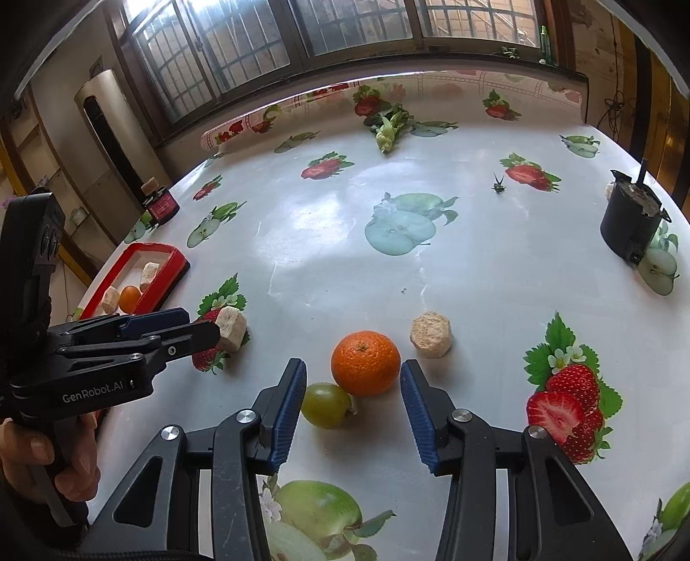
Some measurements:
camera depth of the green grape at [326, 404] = 125mm
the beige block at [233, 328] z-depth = 173mm
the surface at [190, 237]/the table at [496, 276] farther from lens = the surface at [190, 237]
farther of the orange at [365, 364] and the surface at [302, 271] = the surface at [302, 271]
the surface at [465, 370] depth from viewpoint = 137mm
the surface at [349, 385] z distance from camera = 129mm
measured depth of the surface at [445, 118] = 375mm
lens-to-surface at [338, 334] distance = 172mm
